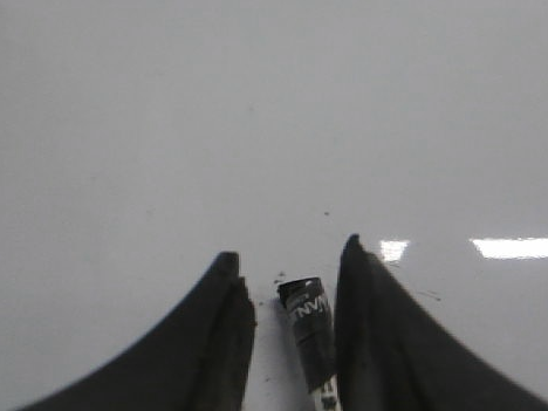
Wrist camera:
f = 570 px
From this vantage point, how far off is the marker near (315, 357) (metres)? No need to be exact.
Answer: The camera is 0.27 m from the marker near (315, 357).
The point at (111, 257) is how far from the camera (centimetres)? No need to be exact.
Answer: I'd say 31 cm.
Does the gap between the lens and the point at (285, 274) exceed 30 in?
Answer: No
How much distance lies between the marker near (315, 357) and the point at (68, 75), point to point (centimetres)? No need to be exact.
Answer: It comes to 20 cm.
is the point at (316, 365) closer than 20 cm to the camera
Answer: No
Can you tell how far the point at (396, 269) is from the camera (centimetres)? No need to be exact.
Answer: About 29 cm from the camera.
